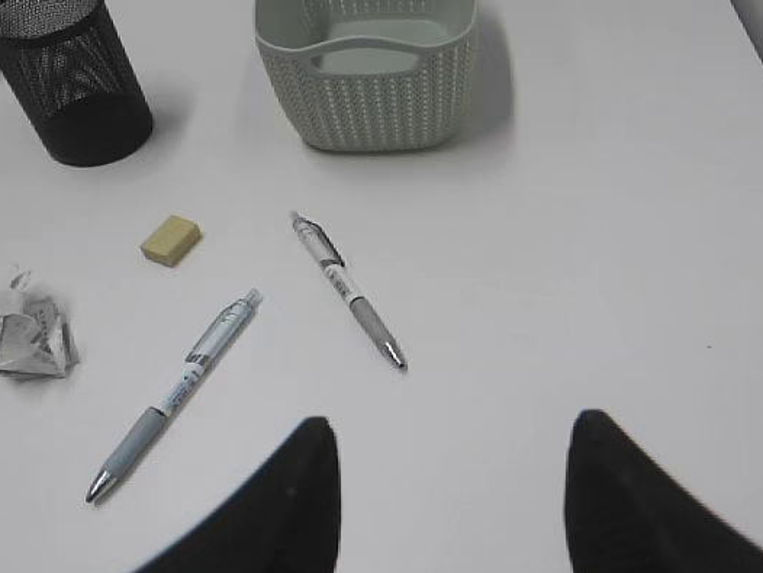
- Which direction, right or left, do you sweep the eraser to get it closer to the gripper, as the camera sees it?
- Right.
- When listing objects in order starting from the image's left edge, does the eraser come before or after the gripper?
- Before.
